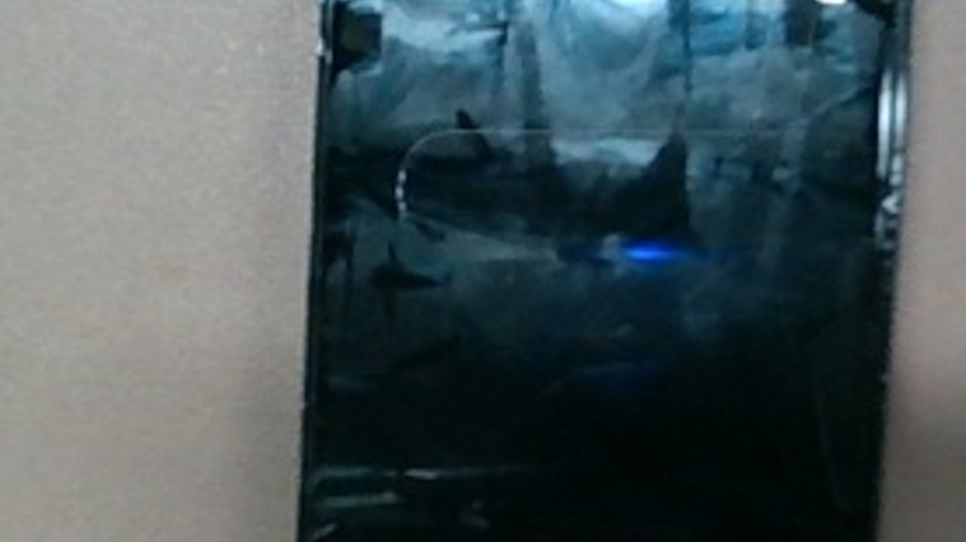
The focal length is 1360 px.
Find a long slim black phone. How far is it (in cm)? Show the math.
Location: (617, 89)
Edge pixels: (306, 440), (876, 465)
Size in the image = √((876 − 306)² + (465 − 440)²) = 571 px
Physical size ≈ 7.1 cm
Distance from the camera = focal length × physical size ÷ size in the image = 1360 × 7.1 ÷ 571 = 16.9 cm
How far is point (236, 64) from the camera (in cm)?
17.5
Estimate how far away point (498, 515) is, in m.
0.168
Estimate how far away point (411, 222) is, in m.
0.167
